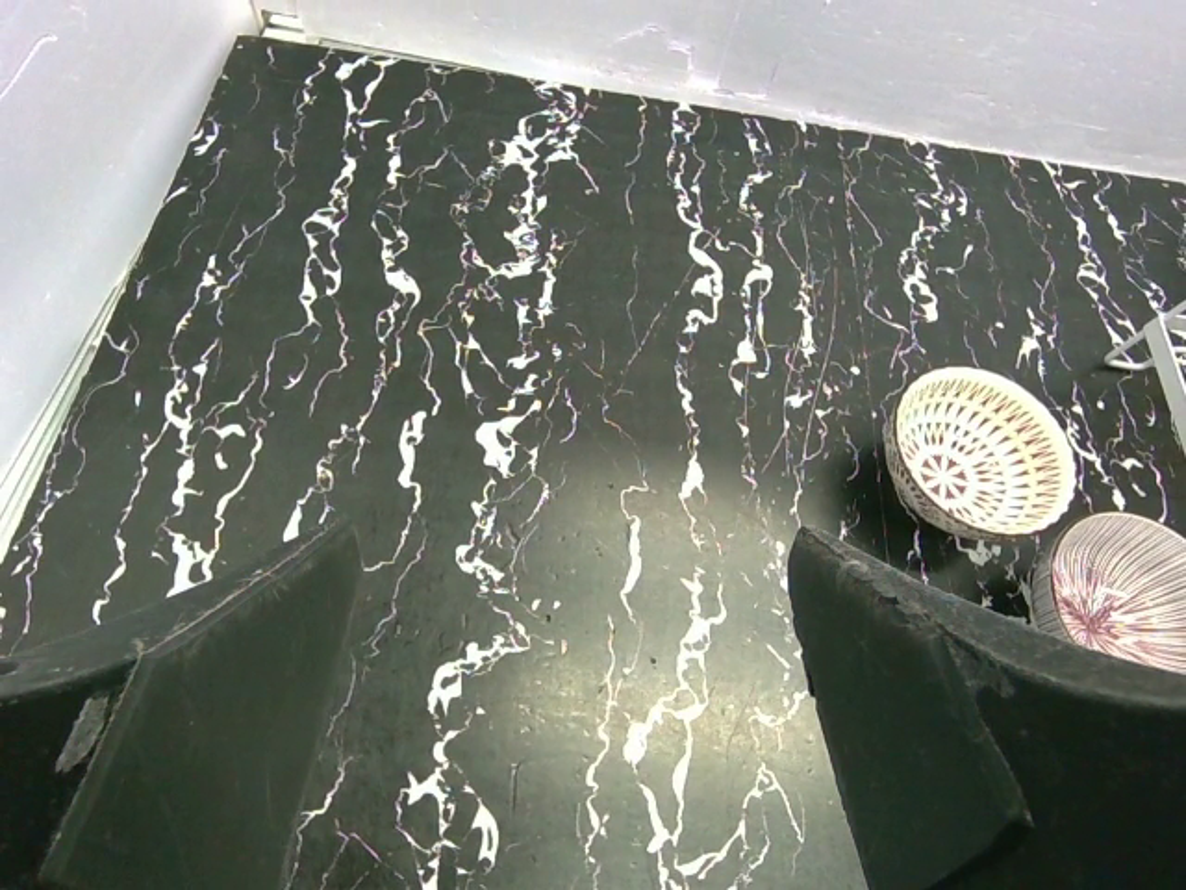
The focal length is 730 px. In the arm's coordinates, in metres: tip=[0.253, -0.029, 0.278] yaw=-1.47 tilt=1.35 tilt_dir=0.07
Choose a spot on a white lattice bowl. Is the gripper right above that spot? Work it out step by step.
White lattice bowl: at (983, 464)
Going straight down, the gripper lands at: (509, 714)
Error right in the picture ≈ 0.295 m
Error up in the picture ≈ 0.157 m
Picture right, in the arm's axes = (cos(yaw), sin(yaw)) = (cos(-1.47), sin(-1.47)) = (0.101, -0.995)
Picture up, in the arm's axes = (-sin(yaw), cos(yaw)) = (0.995, 0.101)
Move = error right × picture right + error up × picture up = 0.295 × (0.101, -0.995) + 0.157 × (0.995, 0.101) = (0.186, -0.278) m
Goal = tip + move = (0.253, -0.029) + (0.186, -0.278) = (0.439, -0.307) m
Distance to move = √(0.186² + (-0.278)²) = 0.334 m
Lined up (within 0.02 m)? 0.334 ≥ 0.02, so no
